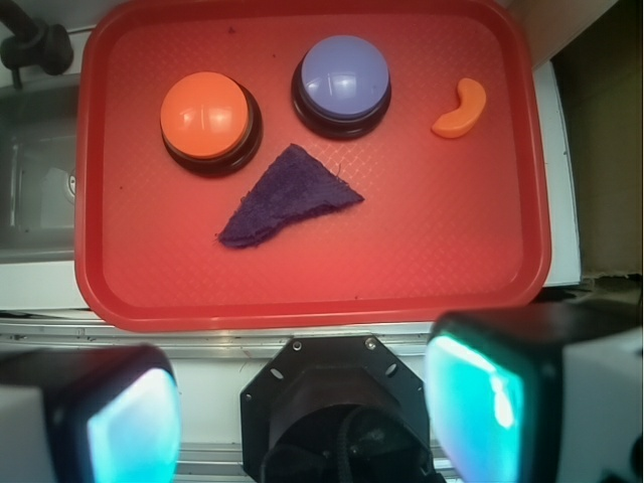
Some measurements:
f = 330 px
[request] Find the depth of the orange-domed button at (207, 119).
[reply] 252 mm
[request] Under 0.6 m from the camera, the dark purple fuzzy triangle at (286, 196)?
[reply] Yes
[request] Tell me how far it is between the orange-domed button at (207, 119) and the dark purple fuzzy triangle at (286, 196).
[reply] 85 mm
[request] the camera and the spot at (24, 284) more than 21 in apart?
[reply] No
